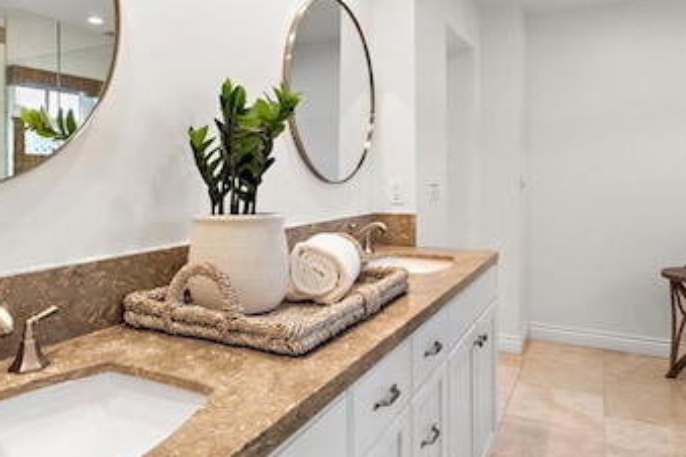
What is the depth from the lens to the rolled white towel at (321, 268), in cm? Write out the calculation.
Opposite edges: (289, 267), (363, 267)
Physical size across the view ≈ 17.6 cm
Apparent size = 363 - 289 = 74 px
Focal length ≈ 520 px
Distance from the camera = focal length · physical size / apparent size = 520 · 17.6 / 74 = 123.7 cm
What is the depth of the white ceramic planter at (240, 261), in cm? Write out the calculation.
Opposite edges: (187, 263), (289, 263)
Physical size across the view ≈ 21.5 cm
Apparent size = 289 - 187 = 102 px
Distance from the camera = focal length · physical size / apparent size = 520 · 21.5 / 102 = 109.6 cm
